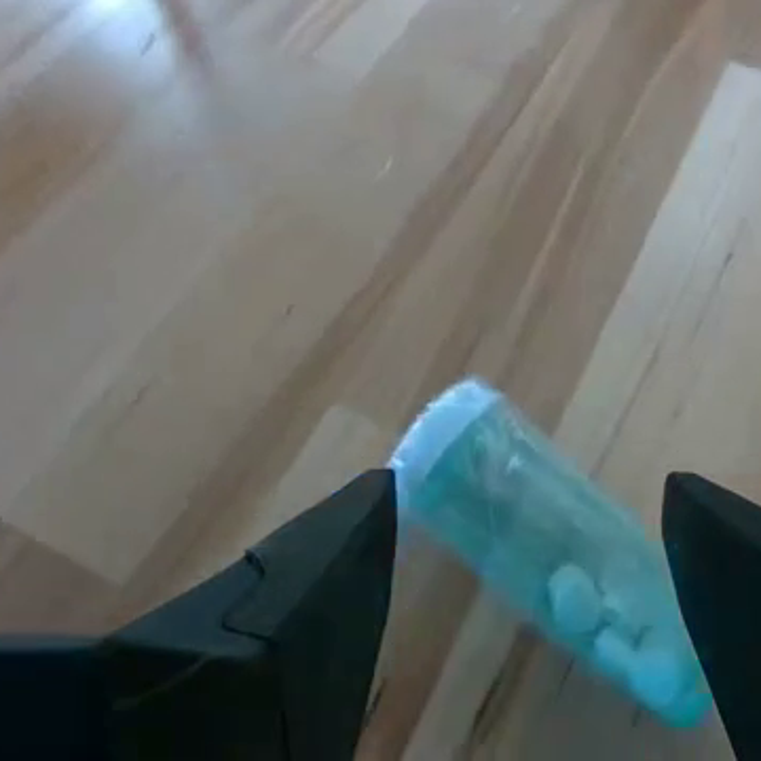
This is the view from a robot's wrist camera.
[INFO] Cam view up-or-down from the gripper axis for the teal medicine bottle near <544, 554>: down
